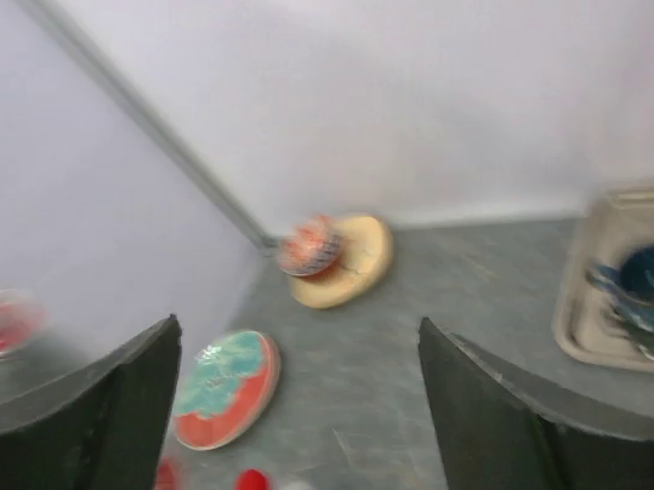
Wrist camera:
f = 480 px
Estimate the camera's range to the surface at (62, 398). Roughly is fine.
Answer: Maybe 8 cm.
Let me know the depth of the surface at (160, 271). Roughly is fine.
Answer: Close to 91 cm.
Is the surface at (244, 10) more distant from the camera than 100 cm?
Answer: no
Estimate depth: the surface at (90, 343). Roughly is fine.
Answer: 80 cm or so.
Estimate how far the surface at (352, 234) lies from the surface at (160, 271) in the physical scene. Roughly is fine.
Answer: That's roughly 38 cm.
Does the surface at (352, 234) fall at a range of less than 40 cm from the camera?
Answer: no
